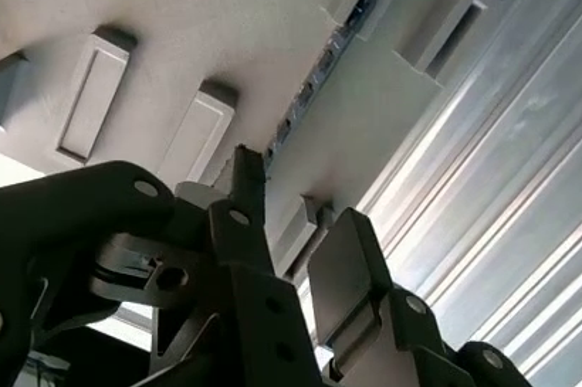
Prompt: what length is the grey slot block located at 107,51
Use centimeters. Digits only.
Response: 5.8

